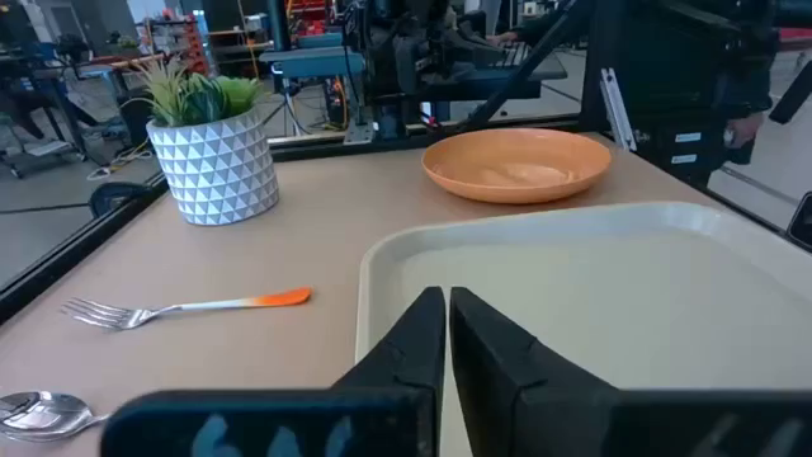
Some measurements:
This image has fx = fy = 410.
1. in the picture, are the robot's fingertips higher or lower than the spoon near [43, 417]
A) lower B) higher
B) higher
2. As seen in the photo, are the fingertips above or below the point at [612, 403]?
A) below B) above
B) above
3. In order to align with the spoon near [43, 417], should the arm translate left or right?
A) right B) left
B) left
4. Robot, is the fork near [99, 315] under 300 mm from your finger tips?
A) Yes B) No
B) No
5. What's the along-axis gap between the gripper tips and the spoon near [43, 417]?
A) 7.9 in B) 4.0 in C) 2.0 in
B) 4.0 in
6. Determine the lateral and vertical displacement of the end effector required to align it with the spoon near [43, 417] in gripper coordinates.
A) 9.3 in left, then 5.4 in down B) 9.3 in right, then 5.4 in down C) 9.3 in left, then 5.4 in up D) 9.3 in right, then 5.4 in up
A) 9.3 in left, then 5.4 in down
